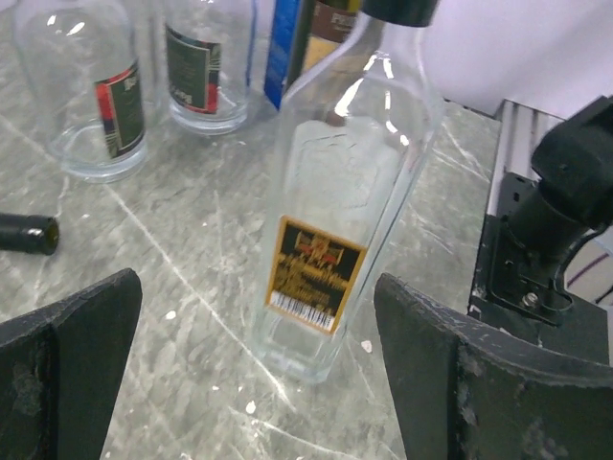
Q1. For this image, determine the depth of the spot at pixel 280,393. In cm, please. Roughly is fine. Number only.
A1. 30

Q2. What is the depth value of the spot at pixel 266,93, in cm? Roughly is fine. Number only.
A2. 54

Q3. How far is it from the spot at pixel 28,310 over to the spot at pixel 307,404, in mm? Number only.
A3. 223

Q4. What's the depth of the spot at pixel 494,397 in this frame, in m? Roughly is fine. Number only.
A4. 0.07

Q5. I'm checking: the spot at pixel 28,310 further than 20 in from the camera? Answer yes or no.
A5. no

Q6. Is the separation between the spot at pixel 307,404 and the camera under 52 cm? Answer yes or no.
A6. yes

